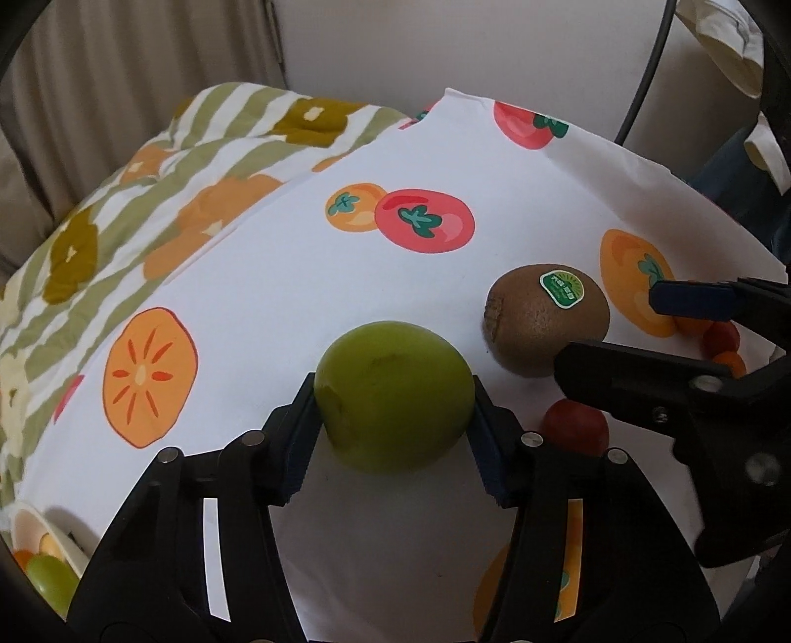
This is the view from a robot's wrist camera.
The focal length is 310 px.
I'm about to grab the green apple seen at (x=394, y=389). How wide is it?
4.8 cm.
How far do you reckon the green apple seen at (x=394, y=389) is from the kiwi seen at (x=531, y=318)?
6.1 cm.
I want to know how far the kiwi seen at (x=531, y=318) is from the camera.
10.6 cm.
